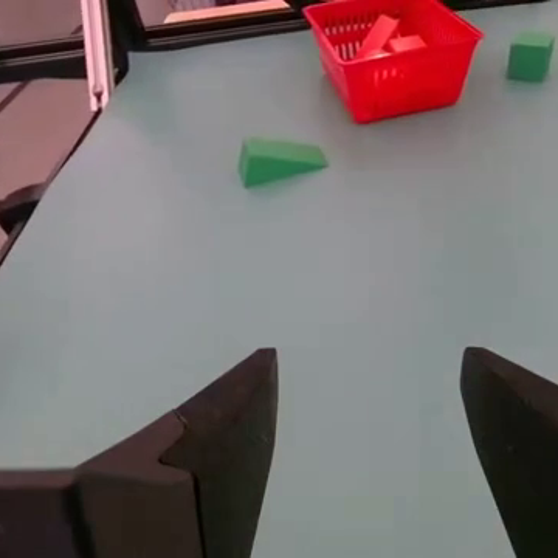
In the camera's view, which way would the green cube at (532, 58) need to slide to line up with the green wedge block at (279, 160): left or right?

left

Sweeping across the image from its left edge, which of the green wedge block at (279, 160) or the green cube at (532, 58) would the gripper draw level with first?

the green wedge block

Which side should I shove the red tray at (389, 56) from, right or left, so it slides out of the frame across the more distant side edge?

right

